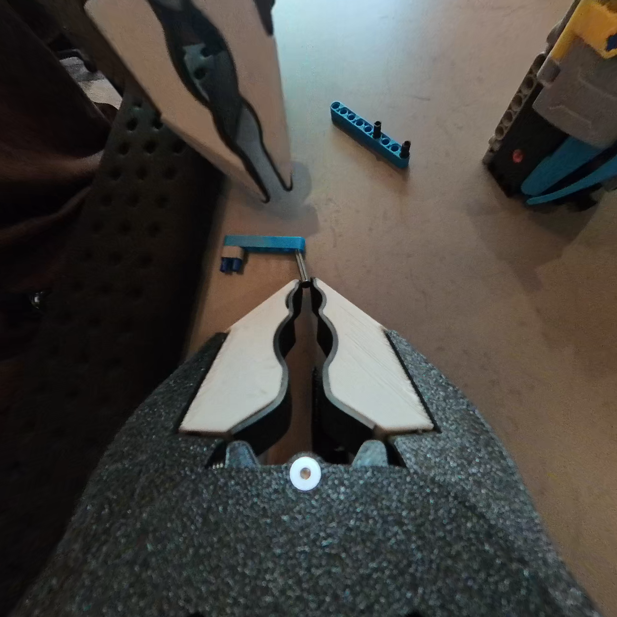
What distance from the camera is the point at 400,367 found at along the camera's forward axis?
0.080 meters

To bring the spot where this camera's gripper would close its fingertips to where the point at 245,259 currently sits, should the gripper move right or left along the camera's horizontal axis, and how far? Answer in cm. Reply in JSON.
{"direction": "left", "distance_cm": 4.2}

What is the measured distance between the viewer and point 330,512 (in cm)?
4.6

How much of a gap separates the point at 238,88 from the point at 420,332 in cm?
15.3

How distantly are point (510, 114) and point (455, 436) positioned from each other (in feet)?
0.533

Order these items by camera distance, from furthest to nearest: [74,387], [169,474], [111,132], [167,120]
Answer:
[111,132], [74,387], [167,120], [169,474]

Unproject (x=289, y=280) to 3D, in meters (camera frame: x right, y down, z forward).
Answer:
(-0.012, -0.018, 0.165)

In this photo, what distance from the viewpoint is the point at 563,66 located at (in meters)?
0.095

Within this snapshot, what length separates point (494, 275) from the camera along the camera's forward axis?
0.469ft

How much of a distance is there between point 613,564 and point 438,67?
288 millimetres

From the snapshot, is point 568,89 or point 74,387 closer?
point 568,89

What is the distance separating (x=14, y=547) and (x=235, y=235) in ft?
0.678

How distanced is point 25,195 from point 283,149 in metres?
0.204

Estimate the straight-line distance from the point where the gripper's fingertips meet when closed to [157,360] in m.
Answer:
0.100

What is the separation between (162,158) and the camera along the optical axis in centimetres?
18.1

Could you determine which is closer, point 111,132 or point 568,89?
point 568,89

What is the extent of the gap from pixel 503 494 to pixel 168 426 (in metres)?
0.075

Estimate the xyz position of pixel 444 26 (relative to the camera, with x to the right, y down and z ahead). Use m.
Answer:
(0.099, -0.206, 0.189)

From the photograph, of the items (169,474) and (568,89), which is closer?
(169,474)

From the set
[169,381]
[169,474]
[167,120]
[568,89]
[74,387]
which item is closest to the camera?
[169,474]

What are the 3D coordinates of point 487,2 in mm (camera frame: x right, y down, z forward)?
(129, -221, 187)

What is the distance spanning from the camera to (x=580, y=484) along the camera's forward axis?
115mm

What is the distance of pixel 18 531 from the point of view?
0.137 meters

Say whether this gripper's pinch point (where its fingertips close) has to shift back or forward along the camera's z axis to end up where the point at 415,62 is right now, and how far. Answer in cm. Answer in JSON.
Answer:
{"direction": "forward", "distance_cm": 3.4}

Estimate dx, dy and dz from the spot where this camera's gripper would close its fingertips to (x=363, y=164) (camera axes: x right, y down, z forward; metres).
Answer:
(0.038, -0.082, 0.023)

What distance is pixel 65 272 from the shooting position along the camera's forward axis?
173mm

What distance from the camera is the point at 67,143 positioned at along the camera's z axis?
228mm
